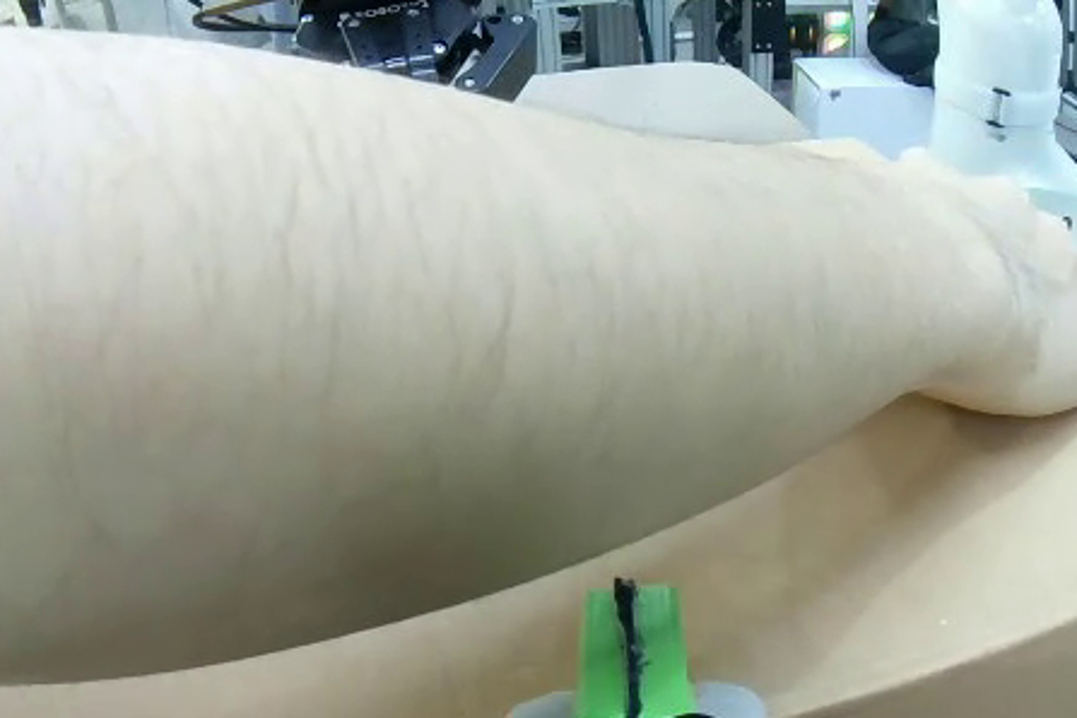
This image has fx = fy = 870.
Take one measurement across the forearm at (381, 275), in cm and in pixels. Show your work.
Real span ≈ 7.5 cm
Endpoints: (381, 78), (381, 620)
Span in pixels = 620 − 78 = 542 px
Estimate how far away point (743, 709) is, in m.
0.110
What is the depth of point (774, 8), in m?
2.012
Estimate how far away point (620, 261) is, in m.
0.117
